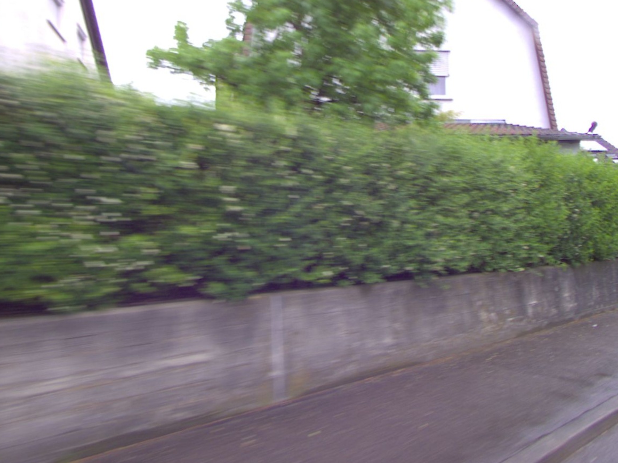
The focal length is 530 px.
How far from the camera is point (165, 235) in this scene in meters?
3.63

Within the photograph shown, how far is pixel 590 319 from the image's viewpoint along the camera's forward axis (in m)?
8.37

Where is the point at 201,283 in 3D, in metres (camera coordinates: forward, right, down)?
(4.08, -0.84, 0.39)

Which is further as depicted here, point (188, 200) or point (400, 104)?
point (400, 104)

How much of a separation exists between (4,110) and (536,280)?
6847 mm

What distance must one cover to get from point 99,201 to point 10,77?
842 mm

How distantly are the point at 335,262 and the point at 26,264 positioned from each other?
8.65 feet

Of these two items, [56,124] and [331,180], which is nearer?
[56,124]

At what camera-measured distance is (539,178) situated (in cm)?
716

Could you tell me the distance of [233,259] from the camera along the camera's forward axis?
4121 millimetres

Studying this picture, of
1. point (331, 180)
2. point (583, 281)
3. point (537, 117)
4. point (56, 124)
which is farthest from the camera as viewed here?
point (537, 117)

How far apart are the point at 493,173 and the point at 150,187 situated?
3969 mm

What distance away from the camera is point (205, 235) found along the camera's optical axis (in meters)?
3.82

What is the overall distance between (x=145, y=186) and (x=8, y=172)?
84cm

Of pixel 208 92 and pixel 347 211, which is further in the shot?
pixel 347 211

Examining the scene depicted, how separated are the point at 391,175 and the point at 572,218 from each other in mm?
4388

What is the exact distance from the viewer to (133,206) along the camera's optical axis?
133 inches

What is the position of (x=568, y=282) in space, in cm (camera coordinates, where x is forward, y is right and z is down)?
(828, 390, 73)

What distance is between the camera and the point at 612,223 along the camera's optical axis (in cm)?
900

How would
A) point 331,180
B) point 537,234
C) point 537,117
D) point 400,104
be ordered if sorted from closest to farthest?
1. point 331,180
2. point 400,104
3. point 537,234
4. point 537,117

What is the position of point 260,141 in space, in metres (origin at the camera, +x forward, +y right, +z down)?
(4.15, -0.39, -0.68)

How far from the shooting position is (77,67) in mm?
3370

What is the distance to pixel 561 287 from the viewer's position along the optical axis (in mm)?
8106
